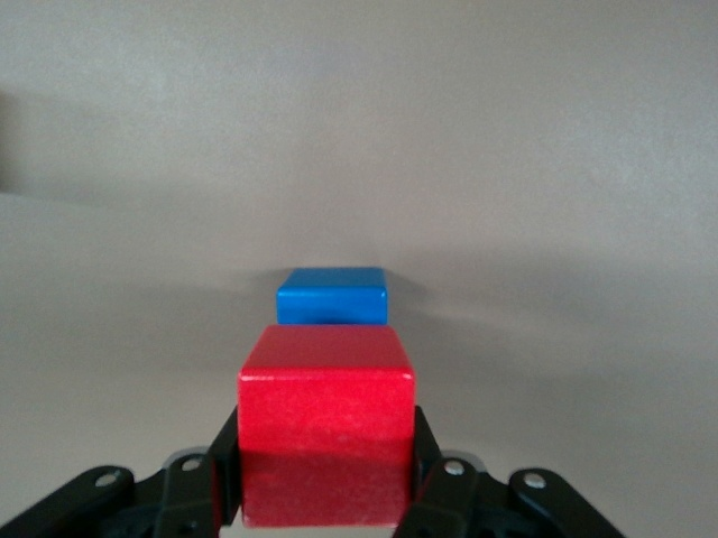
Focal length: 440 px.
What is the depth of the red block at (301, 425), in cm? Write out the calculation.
Actual span: about 5.0 cm
Edge pixels: (239, 425), (413, 425)
Span in pixels = 413 - 239 = 174 px
Distance from the camera = focal length * actual span / span in pixels = 440 * 5.0 / 174 = 12.6 cm
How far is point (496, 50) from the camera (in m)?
0.21
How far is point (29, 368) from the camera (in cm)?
25.0
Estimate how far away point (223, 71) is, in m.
0.22
